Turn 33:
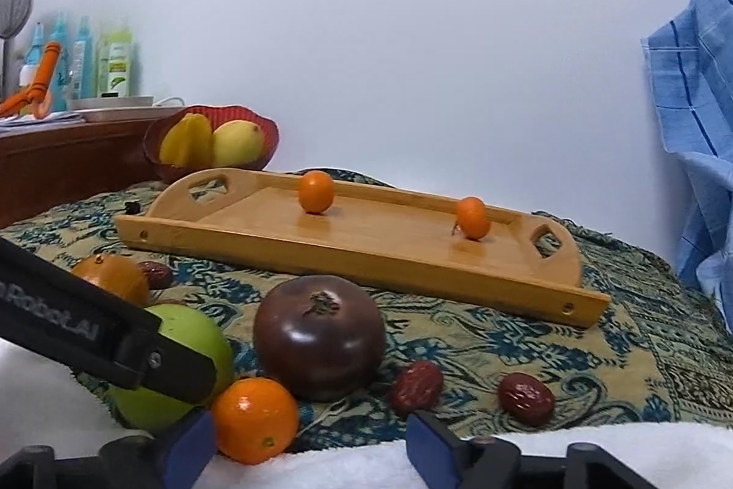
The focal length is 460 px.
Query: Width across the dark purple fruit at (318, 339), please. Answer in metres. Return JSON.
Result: {"value_m": 0.064}
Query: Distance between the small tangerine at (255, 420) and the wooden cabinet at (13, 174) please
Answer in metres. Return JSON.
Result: {"value_m": 0.556}
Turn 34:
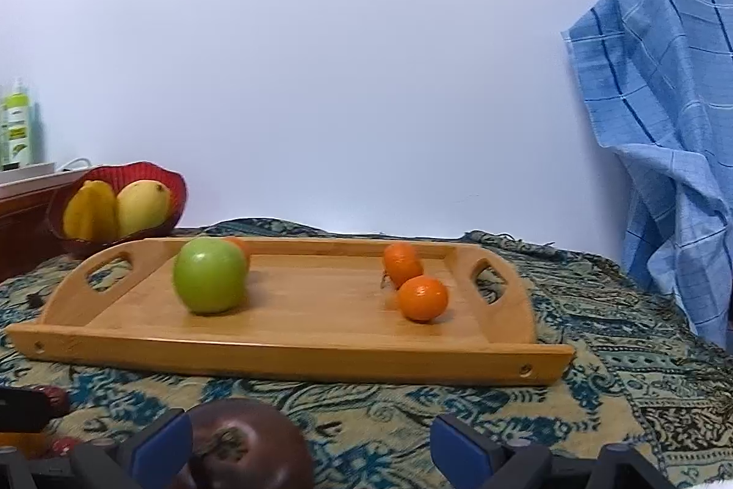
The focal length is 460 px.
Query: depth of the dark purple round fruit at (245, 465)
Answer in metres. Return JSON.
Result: {"value_m": 0.164}
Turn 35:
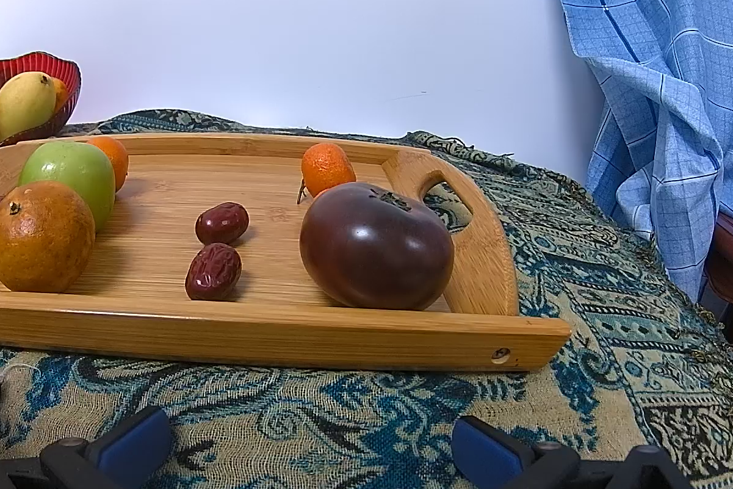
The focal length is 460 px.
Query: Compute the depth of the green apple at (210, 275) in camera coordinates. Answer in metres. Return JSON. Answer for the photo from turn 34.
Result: {"value_m": 0.331}
